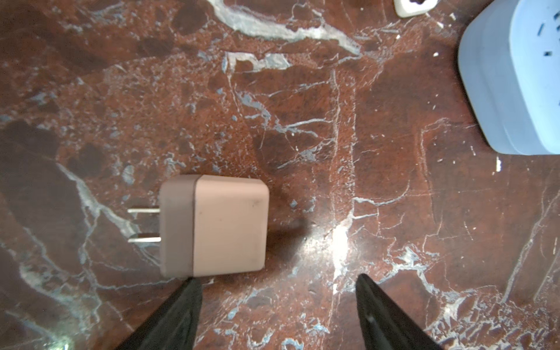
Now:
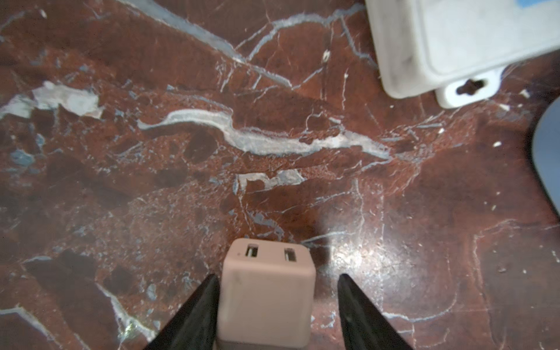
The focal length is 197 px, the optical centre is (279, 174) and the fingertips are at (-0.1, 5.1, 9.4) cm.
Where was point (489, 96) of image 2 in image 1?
[431, 10]
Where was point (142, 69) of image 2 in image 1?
out of view
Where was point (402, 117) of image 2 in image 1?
[369, 20]
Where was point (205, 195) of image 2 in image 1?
[193, 70]
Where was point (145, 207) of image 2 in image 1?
[125, 77]
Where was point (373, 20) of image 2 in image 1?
out of view
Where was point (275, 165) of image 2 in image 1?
[263, 47]
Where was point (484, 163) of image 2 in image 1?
[427, 68]
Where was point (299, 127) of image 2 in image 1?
[285, 13]
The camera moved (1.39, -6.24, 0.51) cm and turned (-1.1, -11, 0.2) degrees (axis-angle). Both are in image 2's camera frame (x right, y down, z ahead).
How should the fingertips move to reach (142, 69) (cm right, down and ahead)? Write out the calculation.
Match in image 1: out of view, so can't triangulate
Estimated depth: about 9.4 cm
Right of the camera: about -6.6 cm
Down from the camera: about -4.7 cm
From the fingertips = (right, down, depth) - fingertips = (-6.6, -4.7, 9.4) - (-0.1, 5.1, 9.4) = (-6.5, -9.8, 0.0) cm
Between the fingers? no
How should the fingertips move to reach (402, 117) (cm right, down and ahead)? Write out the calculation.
Match in image 1: (369, 20)
Lens distortion: small
Corrected for the turn = (369, 20) rotated by (1.1, 11, -0.2) degrees = (421, -6)
Disparity in y = -6 - 117 = -123 px
Pixels from centre = -6 - 174 = -180 px
Depth = (focal length * move down - pixels from centre * move ahead) / disparity = (197 * (-6.24) - (-180) * 0.51) / (-123) = (-1229.28 - (-91.8)) / (-123) = -1137.48 / (-123) = 9.2 cm
Right of the camera: about 5.8 cm
Down from the camera: about -2.5 cm
From the fingertips = (right, down, depth) - fingertips = (5.8, -2.5, 9.2) - (-0.1, 5.1, 9.4) = (5.9, -7.6, -0.2) cm
Between the fingers? no
